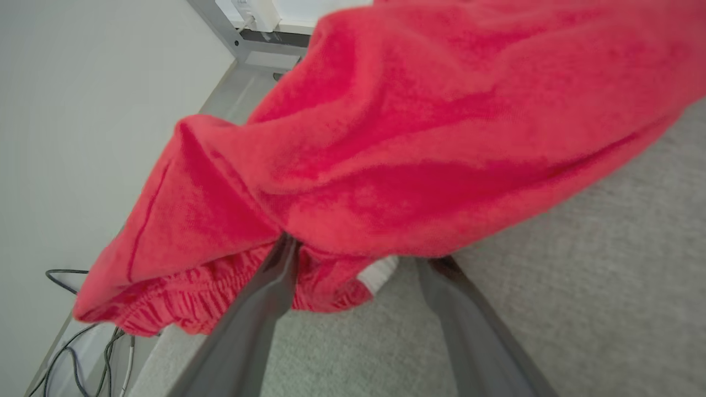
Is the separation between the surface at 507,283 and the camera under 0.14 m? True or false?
true
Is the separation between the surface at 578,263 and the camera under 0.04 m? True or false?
false
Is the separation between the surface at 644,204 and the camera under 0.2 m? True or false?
true
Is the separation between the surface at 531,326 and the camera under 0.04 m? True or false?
false
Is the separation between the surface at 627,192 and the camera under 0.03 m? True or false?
false
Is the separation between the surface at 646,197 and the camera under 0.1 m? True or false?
true
